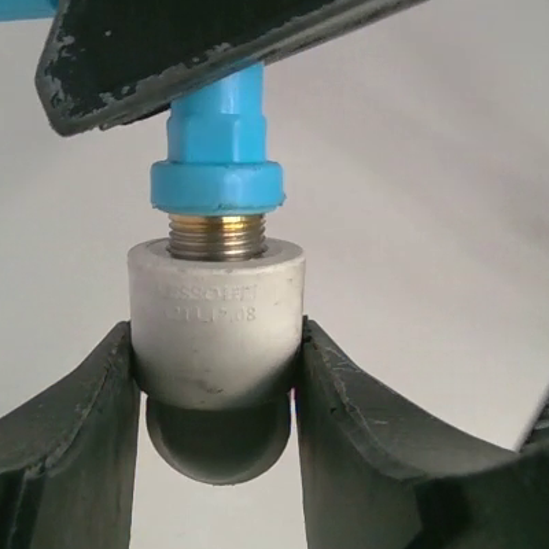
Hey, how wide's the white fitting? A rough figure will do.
37 millimetres.
